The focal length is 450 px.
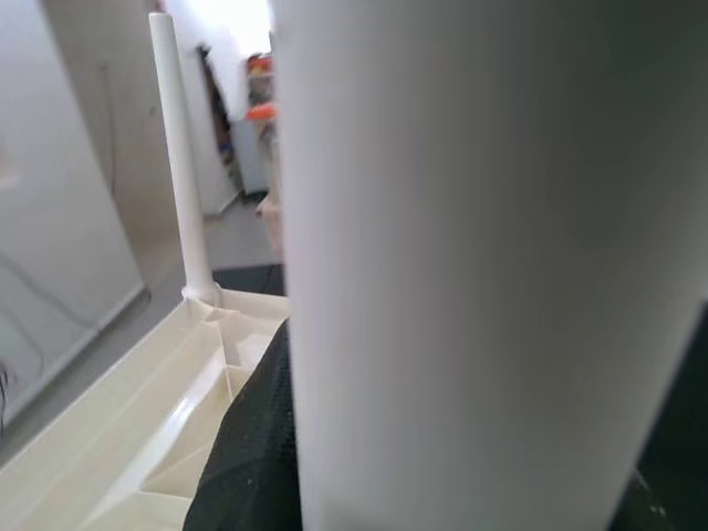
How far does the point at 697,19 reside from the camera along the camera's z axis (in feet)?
0.191

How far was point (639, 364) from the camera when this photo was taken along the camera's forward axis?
62 mm

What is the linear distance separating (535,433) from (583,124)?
0.048m

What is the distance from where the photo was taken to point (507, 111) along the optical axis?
0.055 metres

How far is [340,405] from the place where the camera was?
0.256 feet

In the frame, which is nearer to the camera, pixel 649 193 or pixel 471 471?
pixel 649 193

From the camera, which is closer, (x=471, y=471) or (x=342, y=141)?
(x=342, y=141)

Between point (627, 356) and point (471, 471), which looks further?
point (471, 471)

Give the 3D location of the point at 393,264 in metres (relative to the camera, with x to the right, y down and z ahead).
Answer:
(0.006, 0.001, 0.067)

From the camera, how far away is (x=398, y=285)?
0.069 m

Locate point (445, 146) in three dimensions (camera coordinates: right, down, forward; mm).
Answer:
(12, -14, 57)

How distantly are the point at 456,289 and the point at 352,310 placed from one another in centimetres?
2.0

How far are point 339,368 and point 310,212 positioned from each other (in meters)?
0.028

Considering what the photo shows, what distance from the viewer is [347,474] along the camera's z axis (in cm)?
8.5

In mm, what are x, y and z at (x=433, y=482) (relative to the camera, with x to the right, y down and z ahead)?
(16, 44, 87)

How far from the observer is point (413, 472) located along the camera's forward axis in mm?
88

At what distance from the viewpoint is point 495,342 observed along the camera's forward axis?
66 mm

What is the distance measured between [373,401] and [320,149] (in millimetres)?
43

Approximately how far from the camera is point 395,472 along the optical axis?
88 millimetres

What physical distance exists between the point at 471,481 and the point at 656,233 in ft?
0.184

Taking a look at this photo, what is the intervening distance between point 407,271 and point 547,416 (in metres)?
0.031
